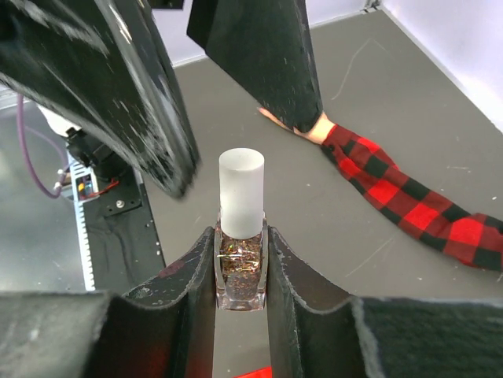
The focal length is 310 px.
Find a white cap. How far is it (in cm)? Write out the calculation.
Location: (241, 164)
Edge pixels: (241, 148), (241, 239)
Apparent size = 239 - 148 = 91 px
Physical size ≈ 3.2 cm
Depth = focal length × physical size / apparent size = 310 × 3.2 / 91 = 10.9 cm
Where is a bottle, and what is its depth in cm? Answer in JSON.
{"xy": [241, 252], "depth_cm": 11.0}
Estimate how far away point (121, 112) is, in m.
0.073
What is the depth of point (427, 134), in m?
0.620
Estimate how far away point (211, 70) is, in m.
0.719
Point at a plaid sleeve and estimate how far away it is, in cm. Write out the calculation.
Location: (467, 236)
Edge pixels: (400, 227), (424, 186)
Apparent size = √((424 - 400)² + (227 - 186)²) = 48 px
Physical size ≈ 7.8 cm
Depth = focal length × physical size / apparent size = 310 × 7.8 / 48 = 50.4 cm
